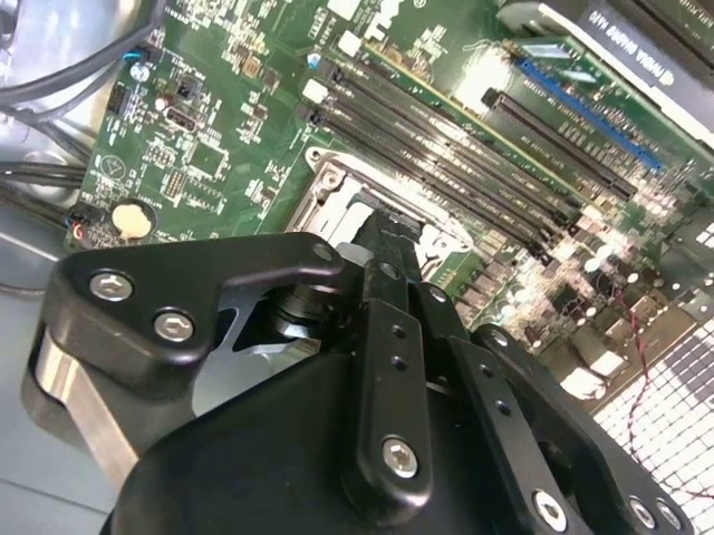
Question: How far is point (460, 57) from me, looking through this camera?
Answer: Depth: 19.9 centimeters.

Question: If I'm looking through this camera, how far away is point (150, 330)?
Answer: 6.6 centimeters.

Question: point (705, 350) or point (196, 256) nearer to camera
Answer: Should be point (196, 256).

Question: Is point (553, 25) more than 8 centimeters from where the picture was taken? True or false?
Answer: true

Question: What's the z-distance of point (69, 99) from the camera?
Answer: I'd estimate 22.0 centimeters.

